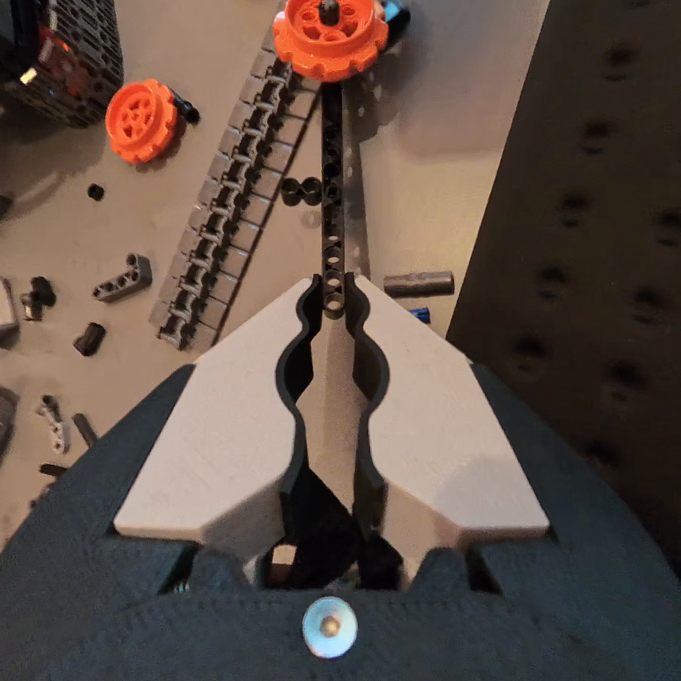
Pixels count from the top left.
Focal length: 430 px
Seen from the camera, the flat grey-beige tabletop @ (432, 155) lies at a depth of 16.1 centimeters.
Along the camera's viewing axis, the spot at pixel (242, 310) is 18.6 centimeters out.
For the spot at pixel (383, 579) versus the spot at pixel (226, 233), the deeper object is the spot at pixel (226, 233).
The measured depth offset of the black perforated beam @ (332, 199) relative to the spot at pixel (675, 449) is 3.6 centimeters.
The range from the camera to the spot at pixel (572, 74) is 12.8 centimeters.
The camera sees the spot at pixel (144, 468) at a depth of 7.2 centimeters.
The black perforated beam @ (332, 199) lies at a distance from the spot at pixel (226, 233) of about 5.9 centimeters.
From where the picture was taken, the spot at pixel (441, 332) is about 15.5 centimeters away.
